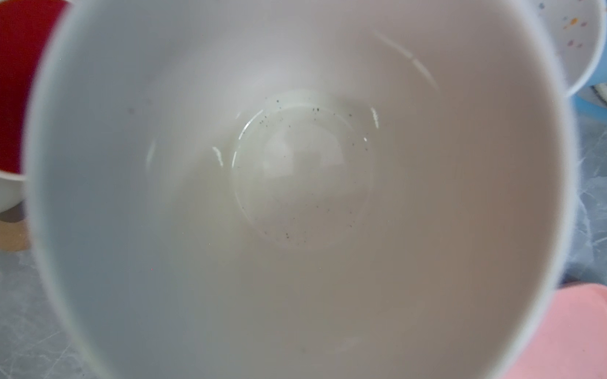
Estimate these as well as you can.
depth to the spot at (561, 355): 20 cm
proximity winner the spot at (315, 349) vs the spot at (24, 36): the spot at (315, 349)
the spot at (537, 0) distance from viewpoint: 13 cm
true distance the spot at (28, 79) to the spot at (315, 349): 19 cm
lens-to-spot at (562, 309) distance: 20 cm
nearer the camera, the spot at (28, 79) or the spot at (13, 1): the spot at (13, 1)
